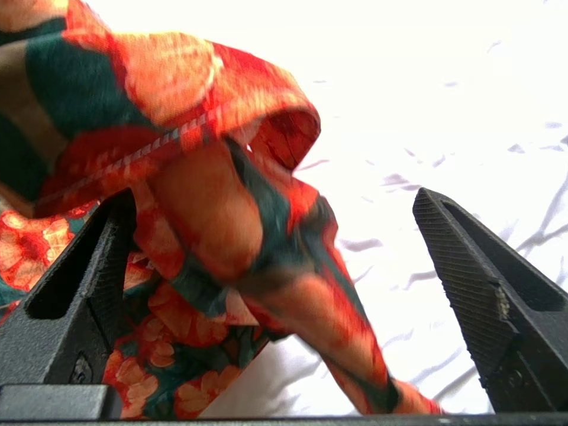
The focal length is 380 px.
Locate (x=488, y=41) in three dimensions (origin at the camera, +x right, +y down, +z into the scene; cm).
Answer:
(31.9, -27.1, 62.6)

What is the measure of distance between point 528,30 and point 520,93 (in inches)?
4.45

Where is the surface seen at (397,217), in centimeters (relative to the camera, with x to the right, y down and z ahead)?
(15.5, 0.6, 54.2)

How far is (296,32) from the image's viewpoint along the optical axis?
1.902ft

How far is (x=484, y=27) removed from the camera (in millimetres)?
630

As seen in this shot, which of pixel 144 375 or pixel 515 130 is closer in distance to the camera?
pixel 144 375

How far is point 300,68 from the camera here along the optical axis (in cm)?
56.8

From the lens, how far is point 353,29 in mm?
598

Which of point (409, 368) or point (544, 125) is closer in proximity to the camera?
point (409, 368)

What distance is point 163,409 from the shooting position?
0.418 meters

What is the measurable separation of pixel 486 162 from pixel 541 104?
5.38 inches

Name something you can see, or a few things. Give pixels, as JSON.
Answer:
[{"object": "shirt", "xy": [223, 225]}]

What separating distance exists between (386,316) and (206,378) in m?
0.240

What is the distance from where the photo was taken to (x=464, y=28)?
0.625 meters

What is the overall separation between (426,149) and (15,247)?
0.567 m

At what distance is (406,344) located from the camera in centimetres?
50.0

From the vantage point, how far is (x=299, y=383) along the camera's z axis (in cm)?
46.9
